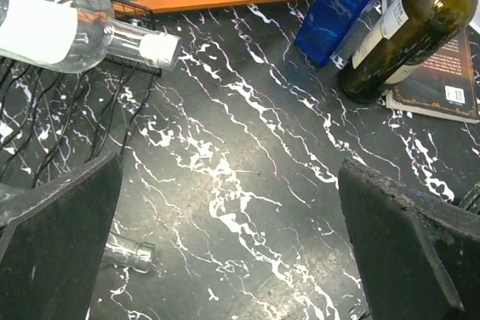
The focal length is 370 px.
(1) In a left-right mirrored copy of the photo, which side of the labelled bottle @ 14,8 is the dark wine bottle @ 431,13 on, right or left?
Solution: Left
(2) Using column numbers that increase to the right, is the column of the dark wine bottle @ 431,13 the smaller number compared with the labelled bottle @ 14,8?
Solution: No
